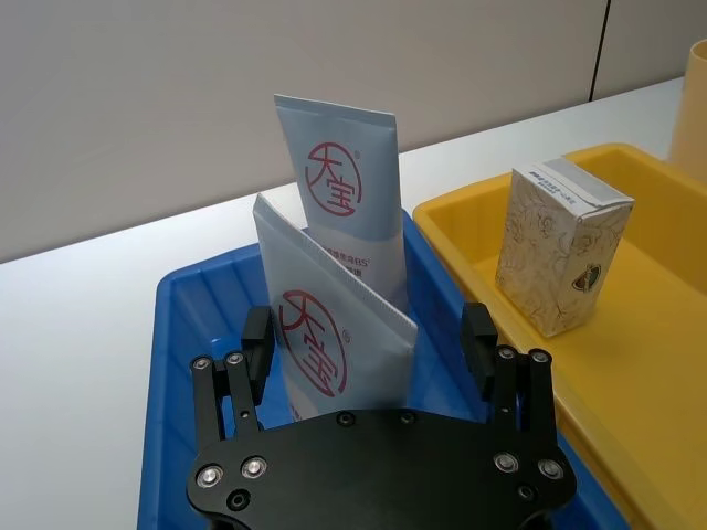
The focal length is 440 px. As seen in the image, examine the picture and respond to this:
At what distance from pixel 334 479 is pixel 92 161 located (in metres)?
0.439

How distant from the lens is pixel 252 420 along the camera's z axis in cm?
13.5

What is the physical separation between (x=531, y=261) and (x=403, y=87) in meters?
0.278

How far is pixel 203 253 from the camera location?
16.77 inches

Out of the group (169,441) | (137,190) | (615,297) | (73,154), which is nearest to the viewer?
(169,441)

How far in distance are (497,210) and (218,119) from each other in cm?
28.8

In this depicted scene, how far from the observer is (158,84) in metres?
0.400

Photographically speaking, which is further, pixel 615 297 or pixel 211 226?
pixel 211 226

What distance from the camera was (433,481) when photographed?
0.339ft

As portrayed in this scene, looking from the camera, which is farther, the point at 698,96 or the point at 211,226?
the point at 211,226

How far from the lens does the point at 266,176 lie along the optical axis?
1.622 ft

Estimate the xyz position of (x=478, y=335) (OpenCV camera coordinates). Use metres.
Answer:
(0.047, 0.026, 0.163)

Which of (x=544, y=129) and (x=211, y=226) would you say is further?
(x=544, y=129)

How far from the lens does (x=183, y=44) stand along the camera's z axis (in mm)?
385

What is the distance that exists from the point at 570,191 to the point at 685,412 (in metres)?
0.140

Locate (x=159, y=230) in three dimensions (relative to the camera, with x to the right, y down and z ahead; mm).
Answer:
(-207, -39, 466)

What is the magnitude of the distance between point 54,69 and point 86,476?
0.330 m

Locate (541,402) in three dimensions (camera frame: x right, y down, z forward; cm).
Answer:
(6.2, 4.4, 14.0)

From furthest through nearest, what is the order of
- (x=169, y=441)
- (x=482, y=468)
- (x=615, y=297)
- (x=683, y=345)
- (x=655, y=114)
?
(x=655, y=114) > (x=615, y=297) > (x=683, y=345) > (x=169, y=441) > (x=482, y=468)

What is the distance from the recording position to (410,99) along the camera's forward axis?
0.483 m

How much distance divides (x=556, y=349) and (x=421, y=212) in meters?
0.129

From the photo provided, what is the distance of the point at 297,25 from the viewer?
0.403 metres

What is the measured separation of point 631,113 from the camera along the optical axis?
513 mm
